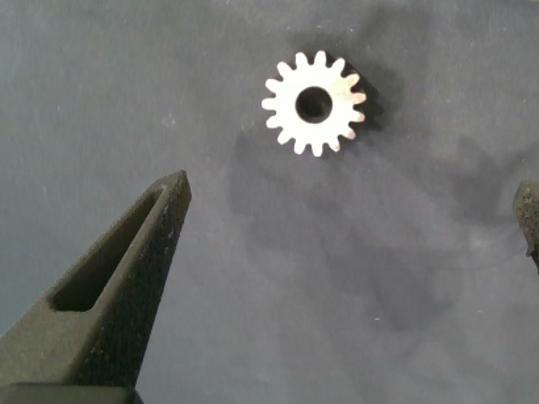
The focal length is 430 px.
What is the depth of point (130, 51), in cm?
19.0
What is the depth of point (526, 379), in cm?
25.2
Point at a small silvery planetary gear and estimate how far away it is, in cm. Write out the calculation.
Location: (314, 101)
Opposite edges: (310, 146), (316, 54)
Size in pixels = sqrt((316 - 310)^2 + (146 - 54)^2) = 92 px
Real size ≈ 3.7 cm
Depth = focal length * real size / size in pixels = 430 * 3.7 / 92 = 17.3 cm
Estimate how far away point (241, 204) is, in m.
0.217
